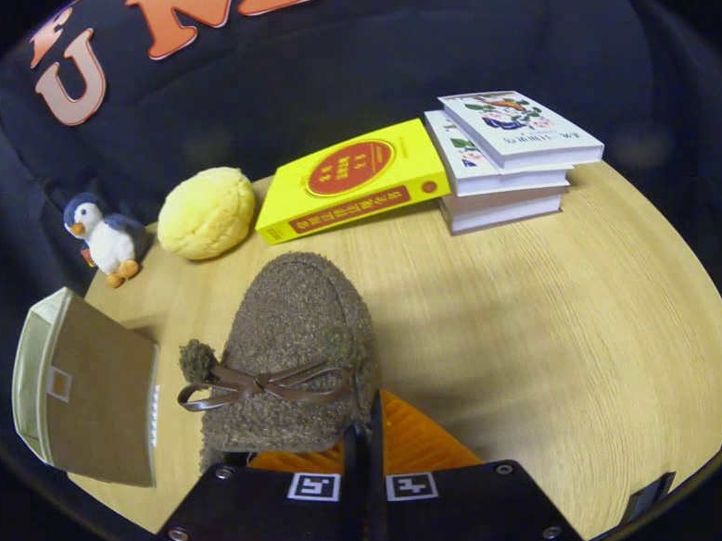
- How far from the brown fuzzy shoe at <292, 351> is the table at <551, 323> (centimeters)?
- around 24.6 cm
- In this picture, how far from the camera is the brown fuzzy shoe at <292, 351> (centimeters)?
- around 13.1 cm
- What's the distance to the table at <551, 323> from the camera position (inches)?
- around 9.8 in
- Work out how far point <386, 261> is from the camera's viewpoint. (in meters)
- around 0.352 m
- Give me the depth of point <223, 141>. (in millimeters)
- around 554 mm
